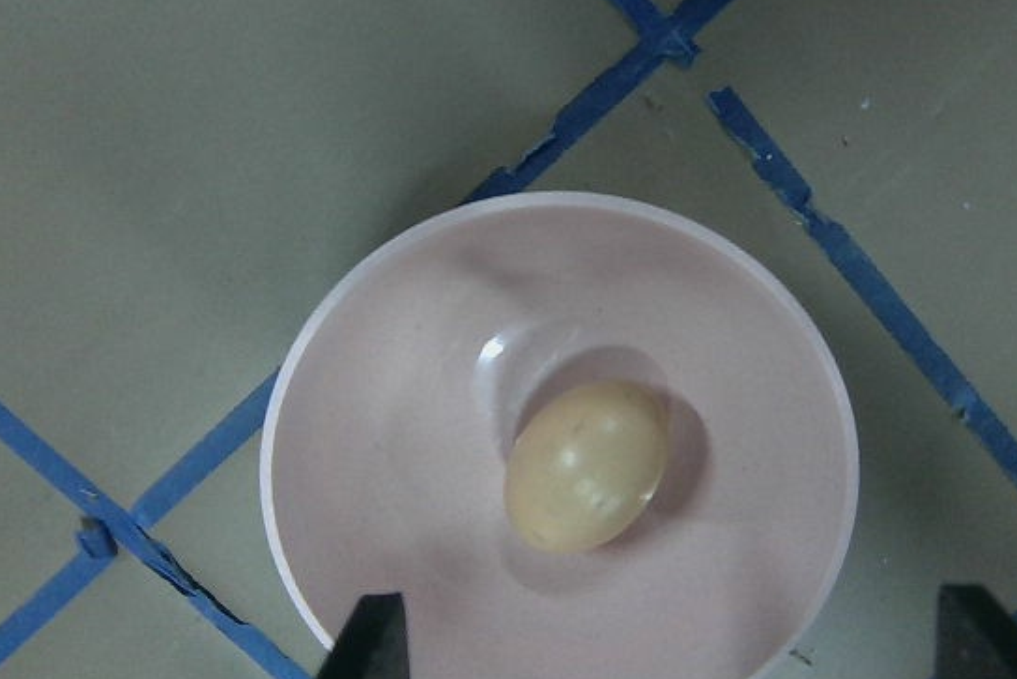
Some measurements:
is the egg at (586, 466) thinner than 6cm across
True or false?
true
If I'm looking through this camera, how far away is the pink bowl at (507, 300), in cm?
26.3cm
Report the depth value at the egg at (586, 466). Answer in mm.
245mm
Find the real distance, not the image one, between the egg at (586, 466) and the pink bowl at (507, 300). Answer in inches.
2.2in
